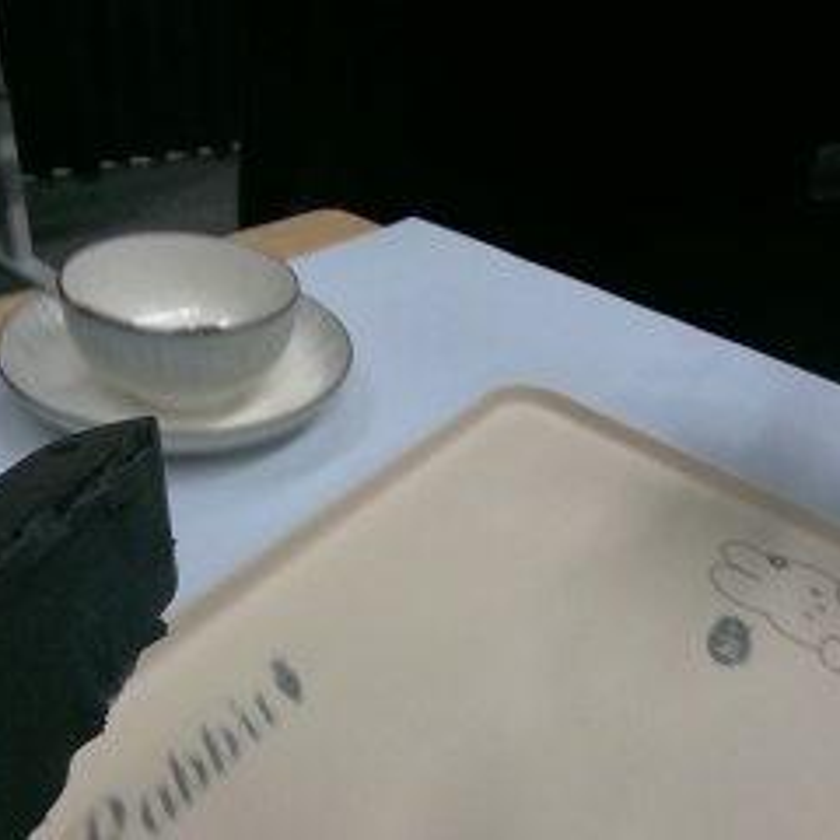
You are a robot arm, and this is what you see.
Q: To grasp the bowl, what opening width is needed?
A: 10.1cm
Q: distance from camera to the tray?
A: 32.1cm
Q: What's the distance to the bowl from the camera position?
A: 42.4cm
